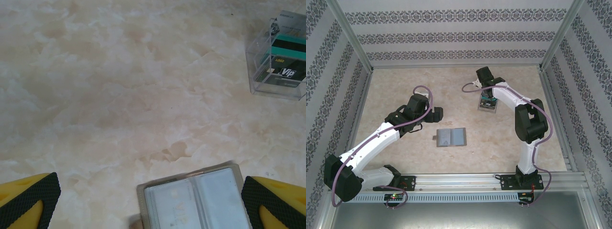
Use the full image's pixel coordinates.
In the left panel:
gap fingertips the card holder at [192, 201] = 0.192 m
